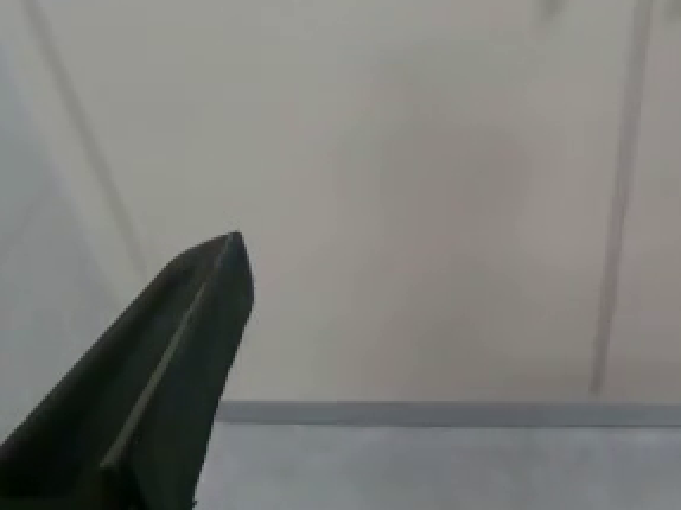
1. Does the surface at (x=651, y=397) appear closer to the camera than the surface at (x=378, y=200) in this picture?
Nope
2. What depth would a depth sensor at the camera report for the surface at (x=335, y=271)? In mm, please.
The depth is 665 mm.
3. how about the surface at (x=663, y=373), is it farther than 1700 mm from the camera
Nope
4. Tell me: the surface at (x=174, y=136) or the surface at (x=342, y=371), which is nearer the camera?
The nearer one is the surface at (x=174, y=136).
